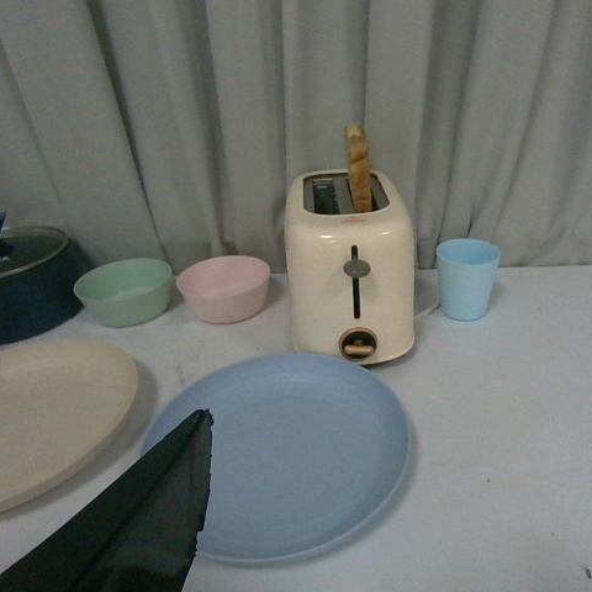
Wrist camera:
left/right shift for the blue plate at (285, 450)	Left by 6.8 cm
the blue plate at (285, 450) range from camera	43.0 cm
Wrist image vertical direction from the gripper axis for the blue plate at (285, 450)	Down
